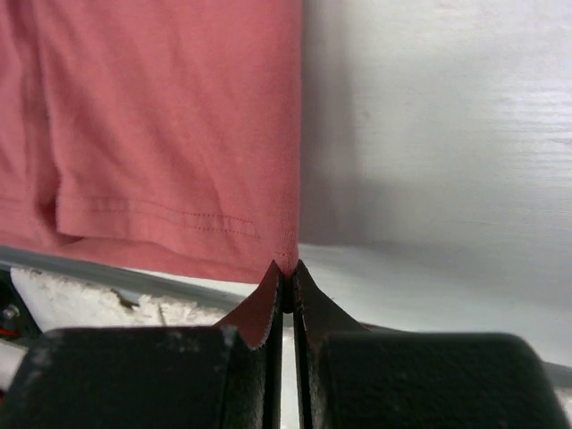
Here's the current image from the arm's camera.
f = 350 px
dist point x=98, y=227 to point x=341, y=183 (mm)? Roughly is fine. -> 124 mm
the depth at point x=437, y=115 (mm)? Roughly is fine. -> 126 mm
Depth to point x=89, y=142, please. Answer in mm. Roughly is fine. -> 169 mm
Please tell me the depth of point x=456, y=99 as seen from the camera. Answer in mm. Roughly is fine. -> 121 mm
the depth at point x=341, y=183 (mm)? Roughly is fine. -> 152 mm
